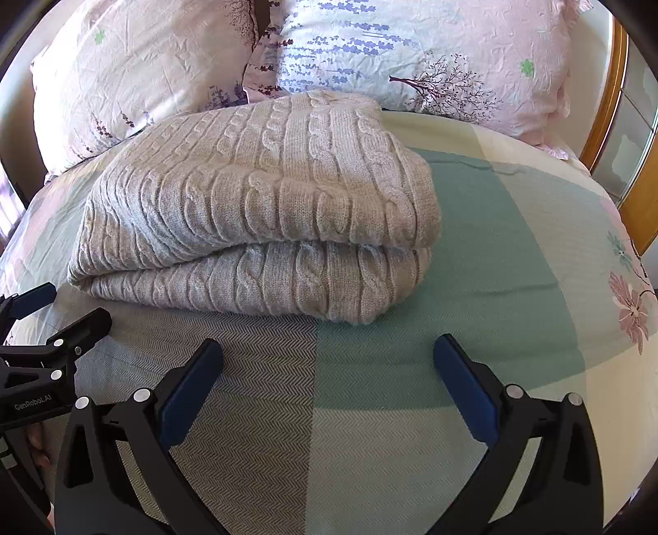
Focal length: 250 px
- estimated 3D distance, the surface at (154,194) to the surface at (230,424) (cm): 11
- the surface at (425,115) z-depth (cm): 25
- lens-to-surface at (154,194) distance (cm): 9
